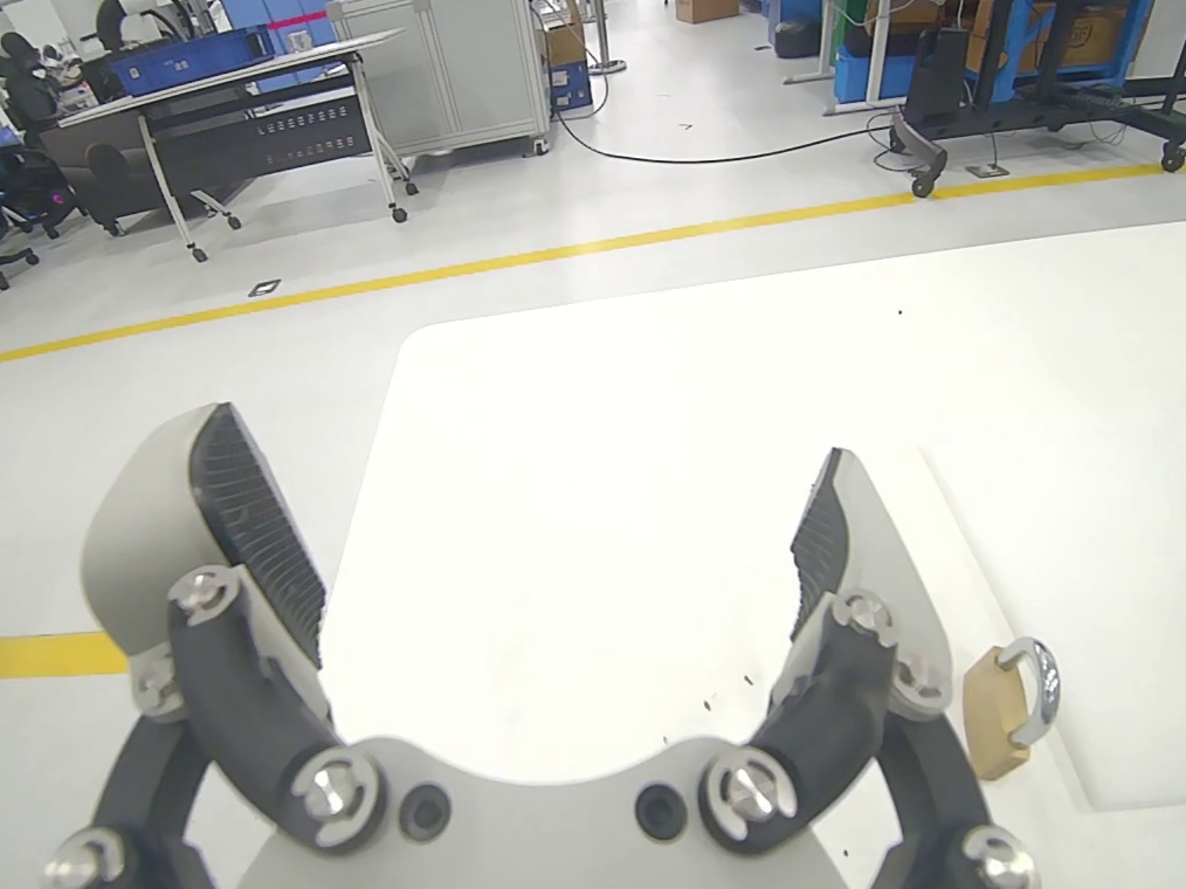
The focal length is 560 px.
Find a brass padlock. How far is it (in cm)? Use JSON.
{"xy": [1001, 723], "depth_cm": 20.7}
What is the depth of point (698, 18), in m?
5.14
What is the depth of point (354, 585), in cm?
34.0
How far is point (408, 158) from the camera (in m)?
3.47
